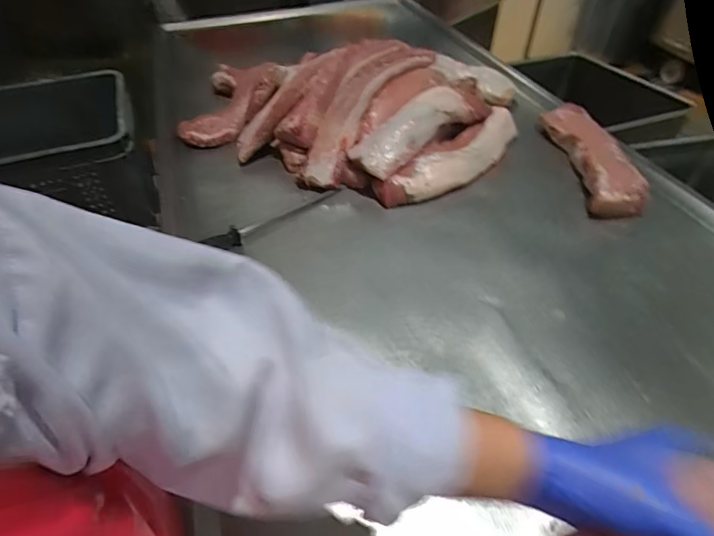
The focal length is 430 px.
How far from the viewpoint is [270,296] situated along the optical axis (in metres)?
0.335

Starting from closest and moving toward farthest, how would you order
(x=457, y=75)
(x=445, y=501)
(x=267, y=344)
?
(x=267, y=344)
(x=445, y=501)
(x=457, y=75)

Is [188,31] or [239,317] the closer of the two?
[239,317]

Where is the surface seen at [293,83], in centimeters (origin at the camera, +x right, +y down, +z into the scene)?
(-16.0, -46.2, 108.8)

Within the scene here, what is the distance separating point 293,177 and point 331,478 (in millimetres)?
849

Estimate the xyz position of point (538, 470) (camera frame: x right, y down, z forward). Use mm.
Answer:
(126, 140, 301)

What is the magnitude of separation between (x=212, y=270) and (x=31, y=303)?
0.125 m

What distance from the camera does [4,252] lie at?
0.632ft

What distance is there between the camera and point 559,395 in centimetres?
67.6

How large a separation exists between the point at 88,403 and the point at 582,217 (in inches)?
39.16

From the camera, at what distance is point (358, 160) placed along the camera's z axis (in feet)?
3.314

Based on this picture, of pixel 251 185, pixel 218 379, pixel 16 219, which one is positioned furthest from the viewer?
pixel 251 185

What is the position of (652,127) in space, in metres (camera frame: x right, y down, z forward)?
(1.045, -0.497, 1.535)

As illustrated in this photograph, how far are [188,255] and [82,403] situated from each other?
11.6 centimetres

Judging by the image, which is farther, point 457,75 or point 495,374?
point 457,75

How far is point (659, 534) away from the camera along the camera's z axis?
0.280 meters

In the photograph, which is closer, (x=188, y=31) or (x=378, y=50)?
(x=378, y=50)

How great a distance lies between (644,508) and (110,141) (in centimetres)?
97.1

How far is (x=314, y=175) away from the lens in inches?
40.67

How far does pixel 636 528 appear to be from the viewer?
0.285m

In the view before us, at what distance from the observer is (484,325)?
77.1cm

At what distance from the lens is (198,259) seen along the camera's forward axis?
0.309m

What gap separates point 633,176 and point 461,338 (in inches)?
23.09
